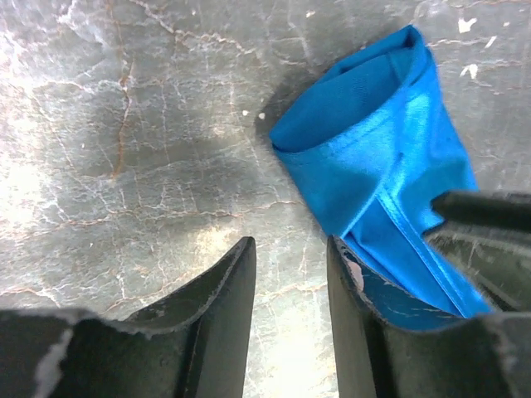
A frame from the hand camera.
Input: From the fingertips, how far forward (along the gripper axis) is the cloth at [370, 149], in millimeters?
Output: 24 mm from the fingertips.
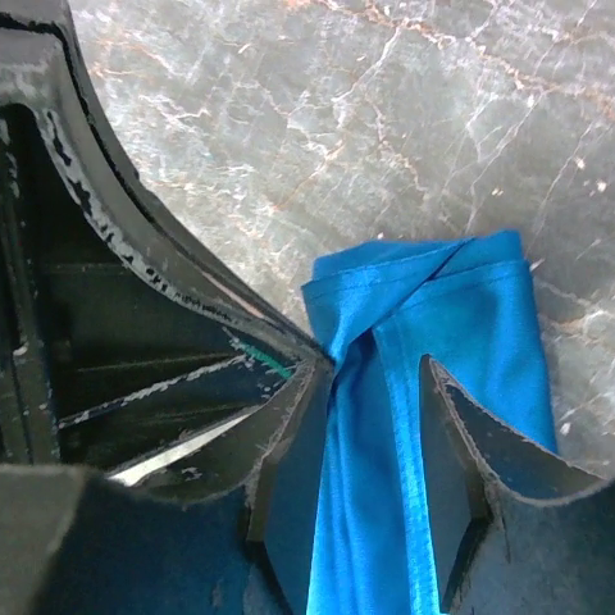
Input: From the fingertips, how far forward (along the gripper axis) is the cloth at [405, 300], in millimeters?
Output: 32 mm from the fingertips.
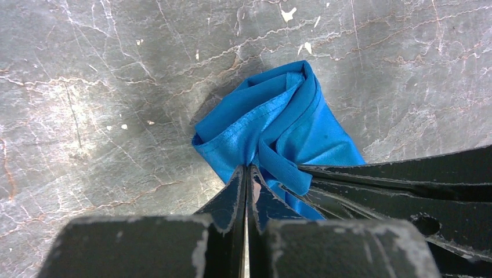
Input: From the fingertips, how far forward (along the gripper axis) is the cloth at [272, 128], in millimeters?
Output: 15 mm from the fingertips.
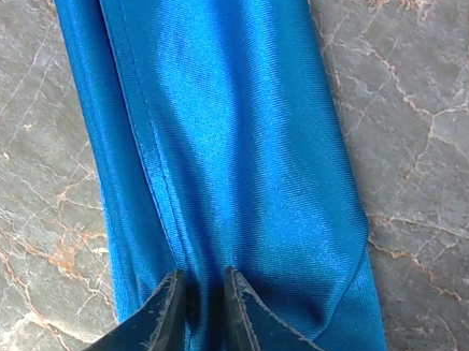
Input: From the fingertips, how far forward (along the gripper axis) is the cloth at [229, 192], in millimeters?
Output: 20 mm from the fingertips.
